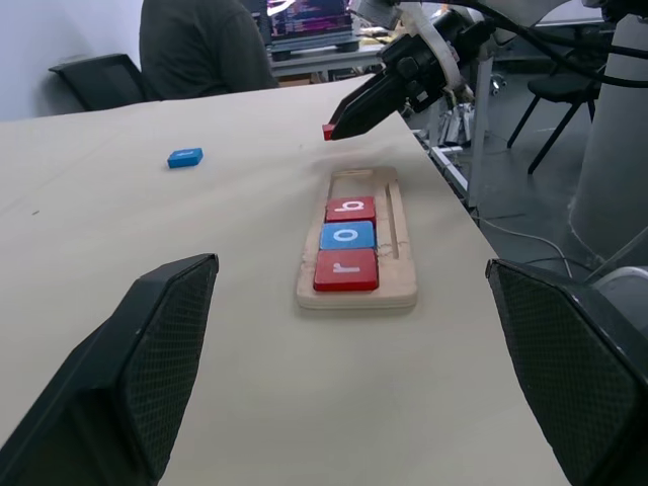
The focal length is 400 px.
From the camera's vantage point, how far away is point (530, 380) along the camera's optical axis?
0.273 ft

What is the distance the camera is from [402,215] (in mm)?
258

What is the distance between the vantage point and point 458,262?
219 mm

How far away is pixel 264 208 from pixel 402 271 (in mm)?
137

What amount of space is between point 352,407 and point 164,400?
0.10 m

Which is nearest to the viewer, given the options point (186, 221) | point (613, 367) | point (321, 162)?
point (613, 367)

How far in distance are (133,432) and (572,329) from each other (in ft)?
0.25

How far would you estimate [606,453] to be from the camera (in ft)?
0.20

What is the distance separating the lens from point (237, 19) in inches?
40.13

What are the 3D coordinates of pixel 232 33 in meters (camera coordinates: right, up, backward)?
(-0.240, 0.549, -1.025)

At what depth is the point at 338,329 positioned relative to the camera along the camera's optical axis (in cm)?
18.7

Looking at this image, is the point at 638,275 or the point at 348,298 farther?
the point at 638,275

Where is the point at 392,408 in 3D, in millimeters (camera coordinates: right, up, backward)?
(25, -61, -147)

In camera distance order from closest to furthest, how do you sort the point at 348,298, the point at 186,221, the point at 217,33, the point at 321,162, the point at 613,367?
1. the point at 613,367
2. the point at 348,298
3. the point at 186,221
4. the point at 321,162
5. the point at 217,33

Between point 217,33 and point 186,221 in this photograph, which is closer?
point 186,221

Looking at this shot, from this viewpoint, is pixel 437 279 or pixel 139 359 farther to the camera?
pixel 437 279

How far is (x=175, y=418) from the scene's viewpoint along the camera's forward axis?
0.07 meters

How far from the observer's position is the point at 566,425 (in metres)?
0.07

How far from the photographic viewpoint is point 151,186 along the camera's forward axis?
0.37 meters

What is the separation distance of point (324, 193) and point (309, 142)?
0.15m

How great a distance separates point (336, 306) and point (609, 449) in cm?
14.3

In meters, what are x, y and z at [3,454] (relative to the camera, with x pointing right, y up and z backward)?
(-0.041, -0.027, -0.050)

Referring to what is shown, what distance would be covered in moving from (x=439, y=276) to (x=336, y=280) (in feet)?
0.18
